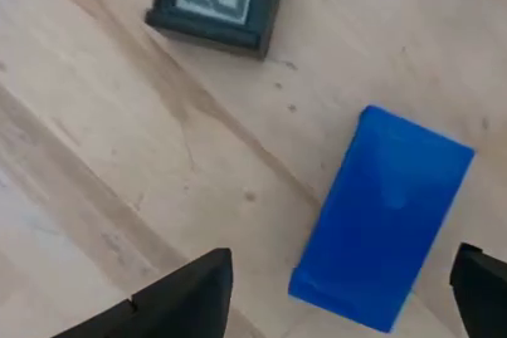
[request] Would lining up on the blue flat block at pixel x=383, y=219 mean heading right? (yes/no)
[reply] Yes
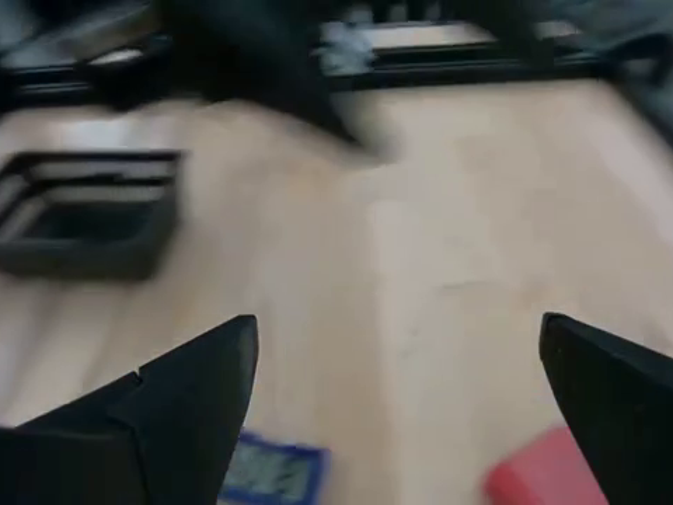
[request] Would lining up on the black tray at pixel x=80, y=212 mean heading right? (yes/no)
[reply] No
